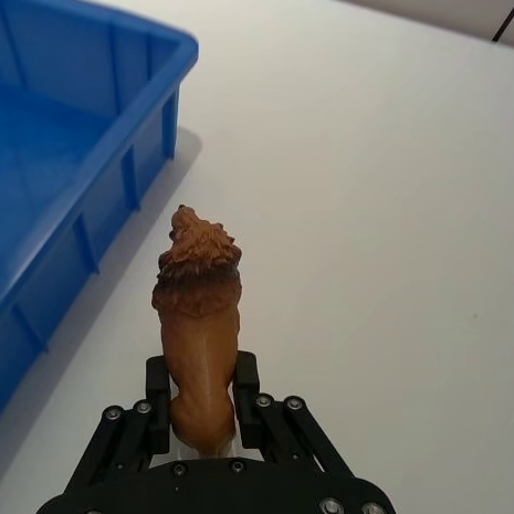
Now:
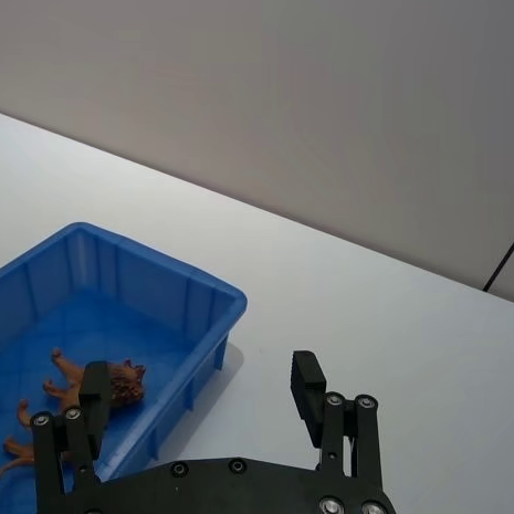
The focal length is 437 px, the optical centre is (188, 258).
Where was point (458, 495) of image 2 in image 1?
[470, 266]
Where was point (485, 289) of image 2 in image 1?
[495, 38]
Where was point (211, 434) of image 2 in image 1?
[168, 236]
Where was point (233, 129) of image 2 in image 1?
out of view
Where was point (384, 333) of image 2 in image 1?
[374, 99]
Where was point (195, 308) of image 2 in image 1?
[127, 78]
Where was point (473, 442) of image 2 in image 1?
[485, 208]
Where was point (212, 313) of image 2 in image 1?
[151, 79]
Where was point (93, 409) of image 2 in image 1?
on the gripper
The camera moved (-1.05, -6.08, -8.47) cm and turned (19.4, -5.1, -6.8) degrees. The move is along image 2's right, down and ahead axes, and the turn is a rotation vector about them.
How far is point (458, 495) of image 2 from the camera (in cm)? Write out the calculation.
In image 1: (470, 266)
Lens distortion: small
With the camera's turn undone = (470, 266) rotated by (-19.4, 5.1, 6.8) degrees = (543, 470)
Disparity in x = 543 − 458 = 85 px
Pixels from centre = 543 − 188 = 355 px
Depth = (focal length × move right − pixels from centre × move ahead) / disparity = (437 × (-1.05) − 355 × (-8.47)) / 85 = (-458.85 − (-3006.85)) / 85 = 2548 / 85 = 30.0 cm
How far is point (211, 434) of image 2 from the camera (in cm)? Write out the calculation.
In image 1: (168, 236)
Lens distortion: small
With the camera's turn undone = (168, 236) rotated by (-19.4, 5.1, 6.8) degrees = (201, 387)
Disparity in y = 387 − 434 = -47 px
Pixels from centre = 387 − 258 = 129 px
Depth = (focal length × move down − pixels from centre × move ahead) / disparity = (437 × (-6.08) − 129 × (-8.47)) / (-47) = (-2656.96 − (-1092.63)) / (-47) = -1564.33 / (-47) = 33.3 cm
